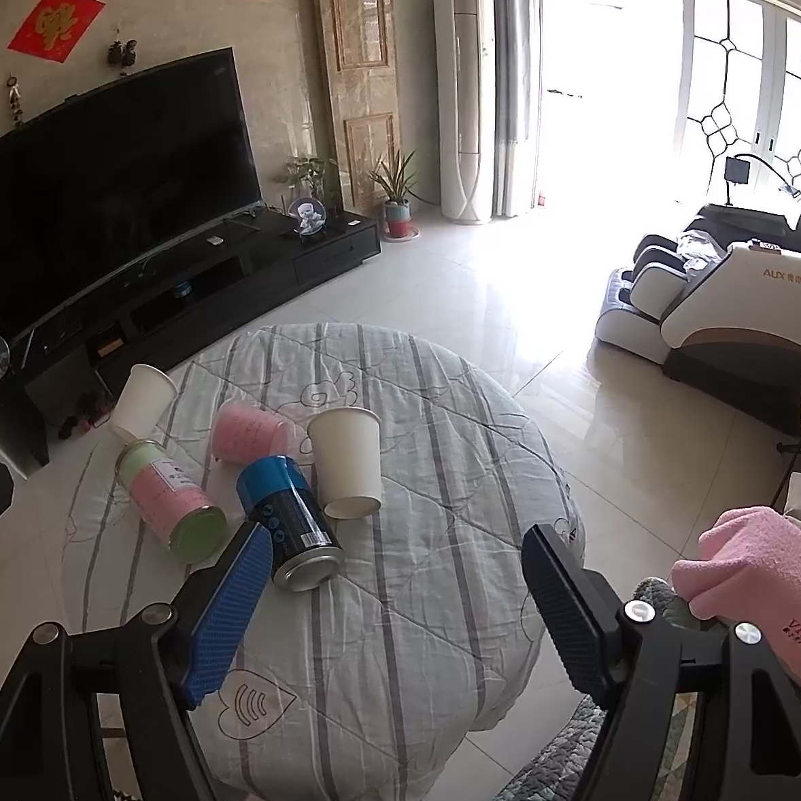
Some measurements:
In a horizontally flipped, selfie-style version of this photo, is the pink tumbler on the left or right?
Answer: right
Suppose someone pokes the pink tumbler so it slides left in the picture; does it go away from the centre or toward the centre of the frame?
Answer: away from the centre
